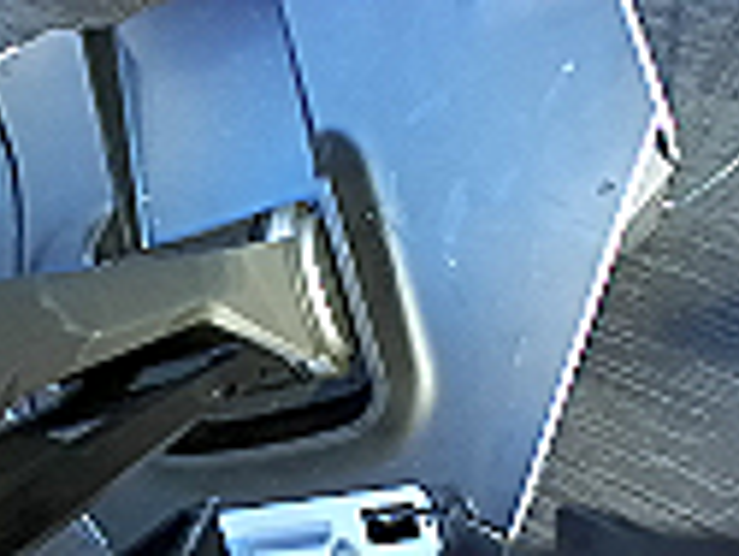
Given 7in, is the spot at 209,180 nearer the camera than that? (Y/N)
N

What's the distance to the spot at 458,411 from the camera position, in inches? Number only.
14.8

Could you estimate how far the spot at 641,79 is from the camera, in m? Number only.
0.357

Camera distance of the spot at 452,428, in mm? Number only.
376

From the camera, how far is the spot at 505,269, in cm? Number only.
37.2

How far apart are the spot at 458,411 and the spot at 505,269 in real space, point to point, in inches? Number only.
4.1

